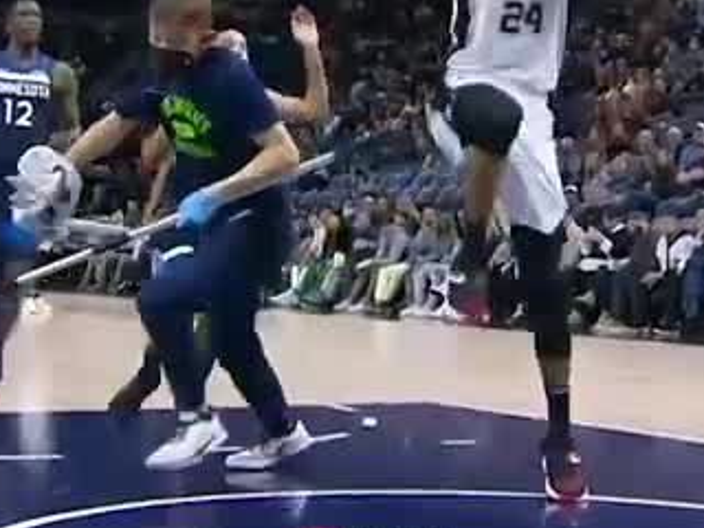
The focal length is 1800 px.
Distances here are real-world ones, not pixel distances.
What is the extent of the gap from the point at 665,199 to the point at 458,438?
27.2 ft

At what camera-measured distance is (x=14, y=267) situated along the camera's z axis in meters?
7.42

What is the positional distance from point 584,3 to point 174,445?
78.8ft

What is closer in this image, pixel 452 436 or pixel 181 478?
pixel 181 478

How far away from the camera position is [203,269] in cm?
510

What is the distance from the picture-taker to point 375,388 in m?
8.19

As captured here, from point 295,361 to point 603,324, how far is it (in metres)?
4.83

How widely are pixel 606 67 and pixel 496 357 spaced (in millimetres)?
12022

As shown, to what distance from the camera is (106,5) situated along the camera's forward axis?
36.0 metres

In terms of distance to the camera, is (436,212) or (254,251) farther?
(436,212)

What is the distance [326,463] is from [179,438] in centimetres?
46

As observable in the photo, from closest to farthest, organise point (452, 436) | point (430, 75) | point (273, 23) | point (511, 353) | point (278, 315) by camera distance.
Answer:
point (452, 436)
point (511, 353)
point (278, 315)
point (430, 75)
point (273, 23)

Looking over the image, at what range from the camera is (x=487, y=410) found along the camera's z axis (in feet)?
23.7

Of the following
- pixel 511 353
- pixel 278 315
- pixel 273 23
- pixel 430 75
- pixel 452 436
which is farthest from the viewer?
pixel 273 23

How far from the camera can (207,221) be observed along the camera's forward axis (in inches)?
198

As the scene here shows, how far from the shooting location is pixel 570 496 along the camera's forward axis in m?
4.67

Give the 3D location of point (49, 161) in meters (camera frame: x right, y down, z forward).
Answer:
(-0.89, -0.30, 5.26)

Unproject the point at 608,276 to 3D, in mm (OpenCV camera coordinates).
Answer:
(1964, 92, 13755)

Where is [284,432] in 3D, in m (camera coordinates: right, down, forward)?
(-0.20, 0.49, 5.32)

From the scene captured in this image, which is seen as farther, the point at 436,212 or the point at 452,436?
the point at 436,212

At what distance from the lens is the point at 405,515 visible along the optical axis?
4.48 m

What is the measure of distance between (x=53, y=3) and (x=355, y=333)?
2471 centimetres

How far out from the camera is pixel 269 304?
17.9m
